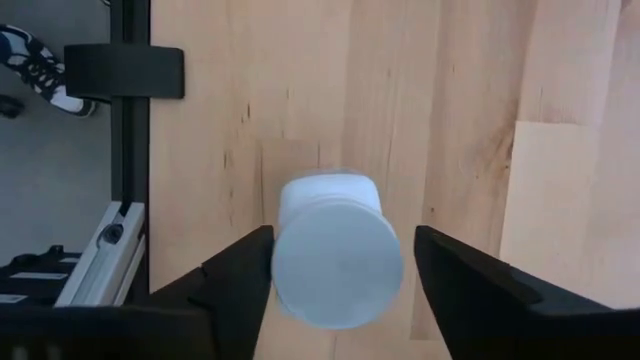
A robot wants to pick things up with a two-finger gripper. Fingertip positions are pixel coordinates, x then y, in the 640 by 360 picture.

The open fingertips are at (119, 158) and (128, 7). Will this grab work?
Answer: Yes

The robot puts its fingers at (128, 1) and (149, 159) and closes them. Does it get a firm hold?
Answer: Yes

